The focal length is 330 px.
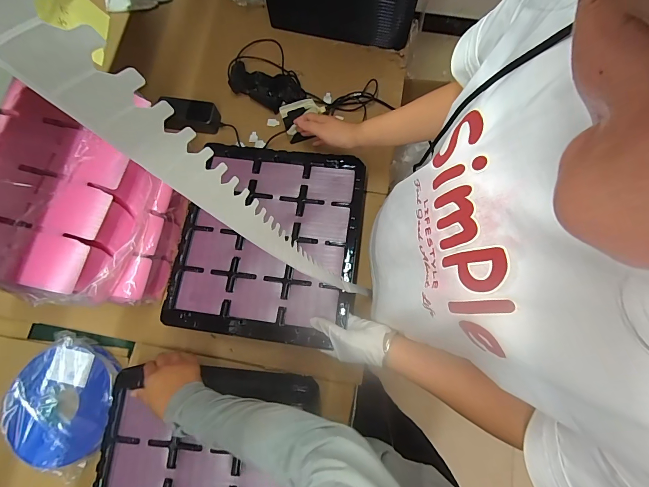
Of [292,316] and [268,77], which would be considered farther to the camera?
[268,77]

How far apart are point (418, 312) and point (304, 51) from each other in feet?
2.326

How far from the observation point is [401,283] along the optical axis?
0.436 meters

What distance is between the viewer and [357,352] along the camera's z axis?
52.7 cm

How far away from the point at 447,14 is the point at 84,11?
152.6cm

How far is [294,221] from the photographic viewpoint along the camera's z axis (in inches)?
25.14

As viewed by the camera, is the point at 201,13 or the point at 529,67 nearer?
the point at 529,67

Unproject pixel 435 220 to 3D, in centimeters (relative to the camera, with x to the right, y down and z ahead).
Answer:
(10.8, -2.2, 32.2)

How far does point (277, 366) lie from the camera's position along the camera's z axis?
0.645 meters

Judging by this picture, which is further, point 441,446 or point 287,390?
point 441,446

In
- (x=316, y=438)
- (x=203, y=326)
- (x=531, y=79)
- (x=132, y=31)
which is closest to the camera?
(x=531, y=79)

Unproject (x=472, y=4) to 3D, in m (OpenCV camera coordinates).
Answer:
(0.662, -1.066, 1.478)

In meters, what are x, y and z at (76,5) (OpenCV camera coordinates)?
(-0.281, -0.268, 0.373)

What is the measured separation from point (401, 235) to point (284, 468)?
0.300m

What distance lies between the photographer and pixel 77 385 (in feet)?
2.026

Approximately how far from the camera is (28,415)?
1.983 feet

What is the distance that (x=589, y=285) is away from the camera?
0.661 feet

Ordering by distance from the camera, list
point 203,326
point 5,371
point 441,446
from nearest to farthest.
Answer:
point 203,326
point 5,371
point 441,446

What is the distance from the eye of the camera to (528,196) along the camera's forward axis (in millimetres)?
236

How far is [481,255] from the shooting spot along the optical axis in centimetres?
27.0

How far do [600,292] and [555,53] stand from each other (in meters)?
0.158

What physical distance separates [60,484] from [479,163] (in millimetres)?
861

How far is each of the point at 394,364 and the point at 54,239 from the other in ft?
1.711
